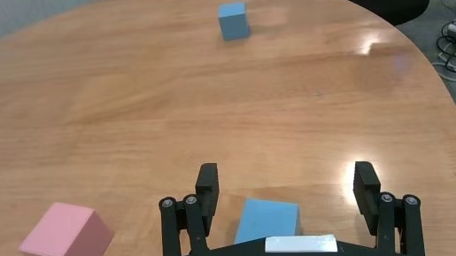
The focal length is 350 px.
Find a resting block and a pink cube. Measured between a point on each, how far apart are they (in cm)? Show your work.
Resting block: at (265, 218), depth ≈ 18.3 cm
Pink cube: at (68, 242), depth ≈ 18.8 cm
Difference in the image plane ≈ 10.9 cm
Depth difference = 18.8 − 18.3 = 0.5 cm
Straight-line distance = √(difference in the image plane² + depth difference²) = √(10.9² + 0.5²) = 10.9 cm
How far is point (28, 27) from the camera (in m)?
0.50
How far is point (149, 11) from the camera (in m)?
0.49
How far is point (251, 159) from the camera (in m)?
0.26
